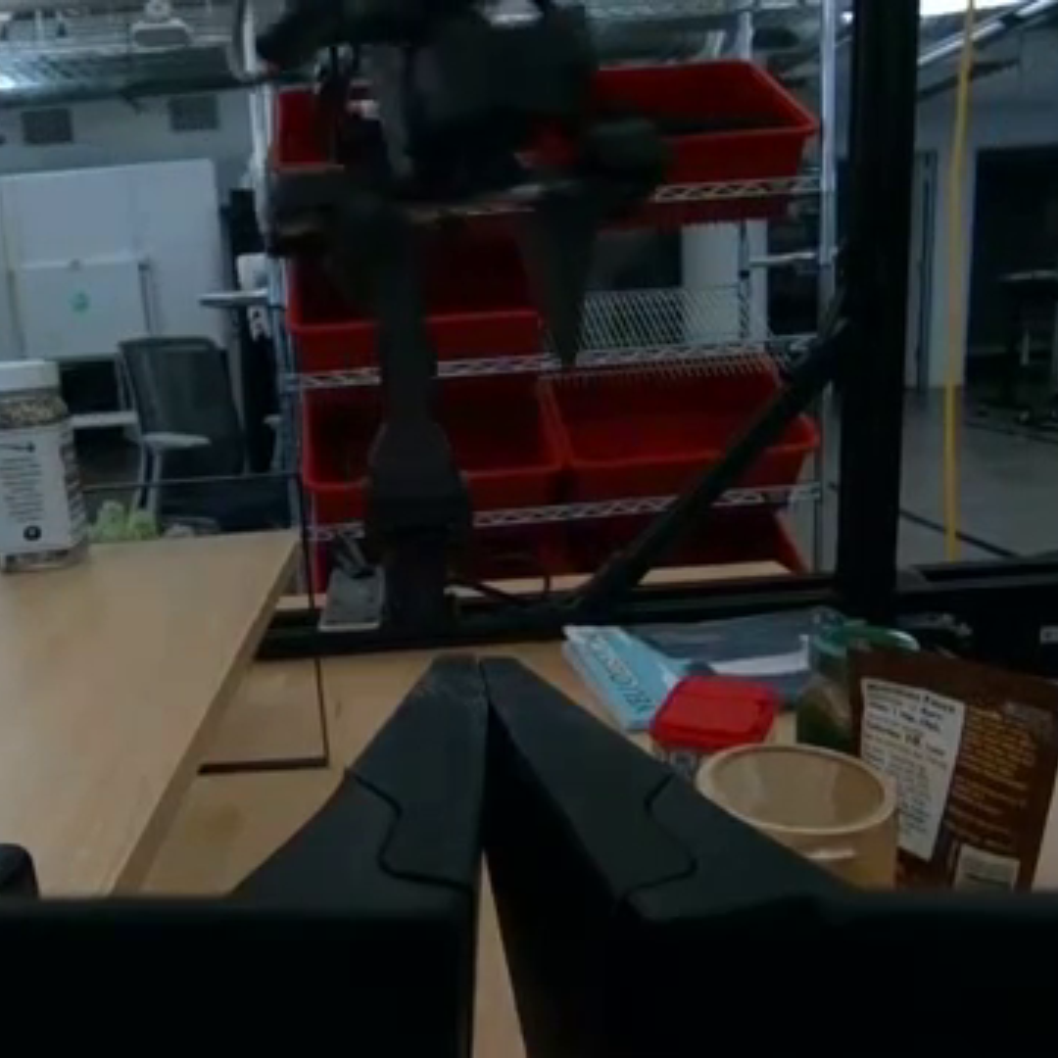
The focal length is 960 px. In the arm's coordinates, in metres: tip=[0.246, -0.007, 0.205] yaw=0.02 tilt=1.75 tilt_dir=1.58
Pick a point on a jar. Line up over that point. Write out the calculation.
Jar: pixel (22, 424)
Where the gripper would land: below the image
Gap right in the image ~ -0.201 m
Gap up in the image ~ 0.371 m
Image right, in the arm's axes = (cos(yaw), sin(yaw)) = (cos(0.02), sin(0.02)) = (1.000, 0.020)
Image up, in the arm's axes = (-sin(yaw), cos(yaw)) = (-0.020, 1.000)
Move = gap right * image right + gap up * image up = -0.201 * (1.000, 0.020) + 0.371 * (-0.020, 1.000) = (-0.208, 0.367) m
Target = tip + move = (0.246, -0.007) + (-0.208, 0.367) = (0.038, 0.360) m
Length of the move = sqrt((-0.208)**2 + 0.367**2) = 0.422 m
Lined up before the move (within 0.02 m)? 0.422 >= 0.02, so no
